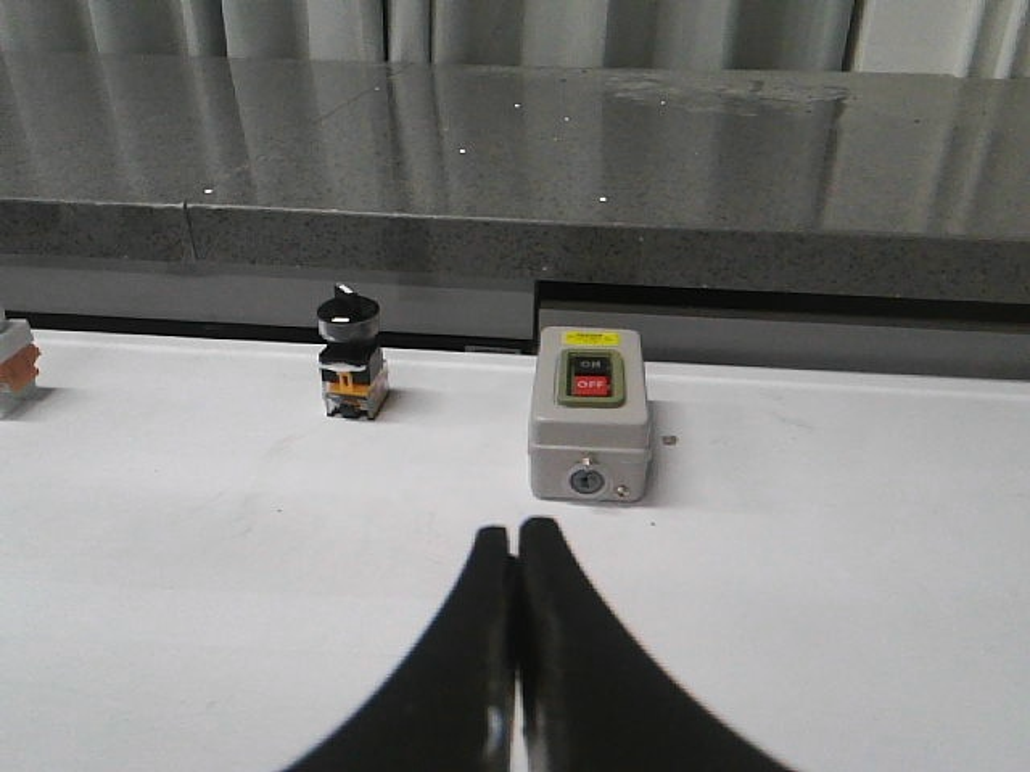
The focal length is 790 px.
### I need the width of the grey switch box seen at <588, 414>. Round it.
About 0.06 m.

